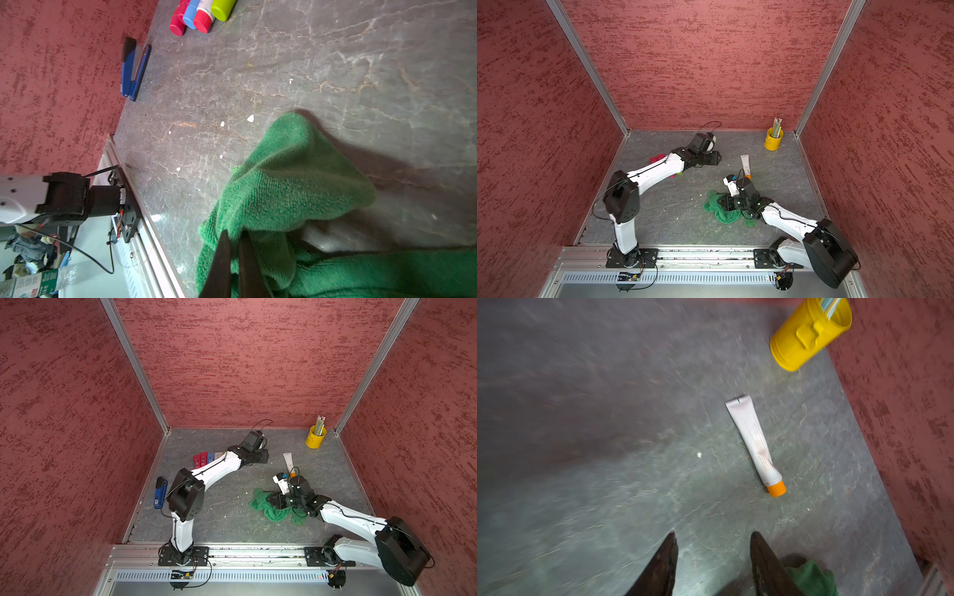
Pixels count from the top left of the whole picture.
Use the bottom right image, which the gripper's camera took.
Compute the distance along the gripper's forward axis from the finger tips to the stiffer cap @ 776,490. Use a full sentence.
In the pointing direction, the distance still to close between the jaws and the stiffer cap @ 776,490 is 15.1 centimetres.
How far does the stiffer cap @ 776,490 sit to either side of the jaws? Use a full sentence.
Measured sideways from the fingers, the position of the stiffer cap @ 776,490 is 10.2 centimetres to the right.
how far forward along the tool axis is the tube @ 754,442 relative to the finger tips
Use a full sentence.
The remaining forward travel before the fingers are even with the tube @ 754,442 is 19.2 centimetres.
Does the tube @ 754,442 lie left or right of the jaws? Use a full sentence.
Horizontally, the tube @ 754,442 is offset from the gripper to the right.
